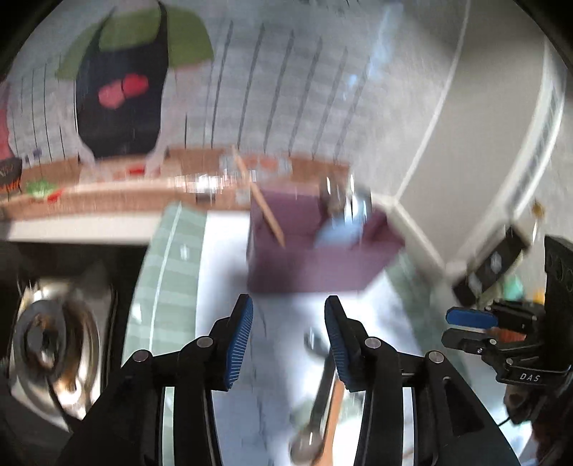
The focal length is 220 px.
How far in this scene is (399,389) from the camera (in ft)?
0.164

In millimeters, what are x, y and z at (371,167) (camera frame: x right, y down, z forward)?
(159, -141, 380)

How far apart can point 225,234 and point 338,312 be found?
0.884ft

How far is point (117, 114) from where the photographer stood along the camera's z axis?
0.207 metres

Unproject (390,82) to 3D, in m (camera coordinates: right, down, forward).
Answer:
(0.169, -0.261, 0.260)

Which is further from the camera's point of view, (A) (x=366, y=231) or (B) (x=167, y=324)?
(A) (x=366, y=231)

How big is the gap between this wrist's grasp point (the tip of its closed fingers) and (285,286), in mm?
131

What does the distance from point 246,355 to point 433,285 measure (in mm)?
337

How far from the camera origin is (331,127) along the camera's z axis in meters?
0.312

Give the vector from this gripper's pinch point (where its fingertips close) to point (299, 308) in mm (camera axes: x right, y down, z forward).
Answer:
(16, 50, 143)

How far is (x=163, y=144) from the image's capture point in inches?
10.55

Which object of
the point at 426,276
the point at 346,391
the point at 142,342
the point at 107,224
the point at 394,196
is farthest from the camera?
the point at 394,196

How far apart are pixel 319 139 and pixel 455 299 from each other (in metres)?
0.415

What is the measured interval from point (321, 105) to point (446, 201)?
0.904 ft

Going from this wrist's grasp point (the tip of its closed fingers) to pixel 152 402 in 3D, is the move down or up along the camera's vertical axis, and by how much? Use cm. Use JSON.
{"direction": "down", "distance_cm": 1.9}

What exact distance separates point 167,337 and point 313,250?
0.182 metres

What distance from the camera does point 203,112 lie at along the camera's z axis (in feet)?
0.829

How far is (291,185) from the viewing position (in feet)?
1.223

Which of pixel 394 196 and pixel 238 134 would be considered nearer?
pixel 238 134

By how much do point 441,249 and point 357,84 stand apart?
0.318 m

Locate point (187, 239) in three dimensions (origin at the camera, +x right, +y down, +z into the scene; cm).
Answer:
(-14.5, -0.3, 29.8)

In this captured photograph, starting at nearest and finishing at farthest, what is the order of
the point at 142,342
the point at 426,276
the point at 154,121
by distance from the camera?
the point at 142,342, the point at 154,121, the point at 426,276

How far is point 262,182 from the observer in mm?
358

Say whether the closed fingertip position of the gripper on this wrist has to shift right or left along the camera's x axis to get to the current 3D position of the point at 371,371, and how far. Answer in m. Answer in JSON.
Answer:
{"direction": "right", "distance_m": 0.029}

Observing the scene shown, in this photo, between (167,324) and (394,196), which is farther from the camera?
(394,196)

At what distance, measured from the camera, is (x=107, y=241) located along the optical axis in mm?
261

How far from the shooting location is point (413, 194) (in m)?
0.401
